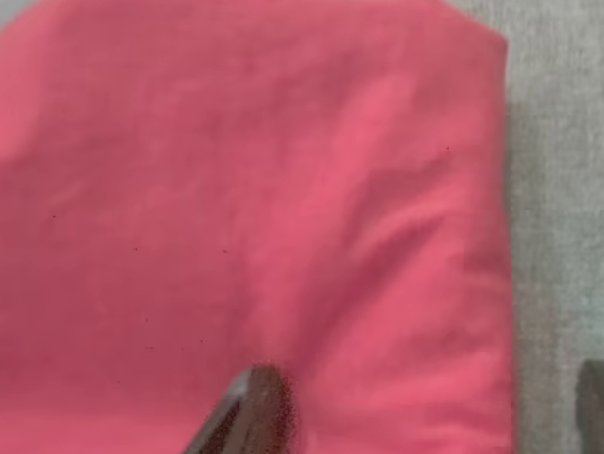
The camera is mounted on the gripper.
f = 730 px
[request] I'd like the distance from the camera to pixel [214, 389]. Use centimeters.
[reply] Its depth is about 10.8 cm.
[request] What distance is pixel [214, 286] from the camera at (centimeters)?
[reply] Roughly 10.9 cm from the viewpoint.
[request] What depth would a depth sensor at the camera report for pixel [169, 215] (centimeters)?
[reply] Roughly 11.2 cm.
[request] Estimate how far from the lens pixel [256, 423] is. Use centimeters.
[reply] Close to 9.4 cm.
[request] Estimate depth: pixel [21, 278]. Use centimeters.
[reply] Depth: 11.4 cm.
[request] Between pixel [256, 423] and pixel [214, 389], how far is it (centimeters)?
[reply] Around 1.6 cm.
